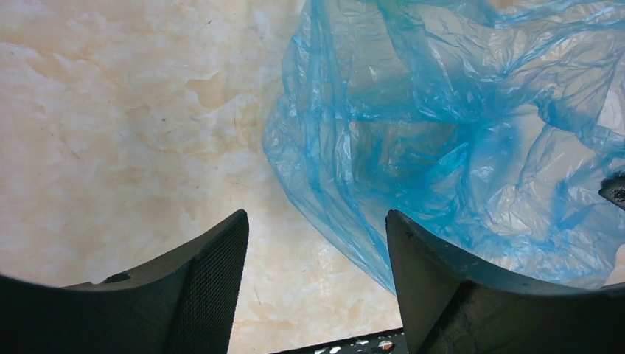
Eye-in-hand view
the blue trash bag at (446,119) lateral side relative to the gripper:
Right
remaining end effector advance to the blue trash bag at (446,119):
6.2in
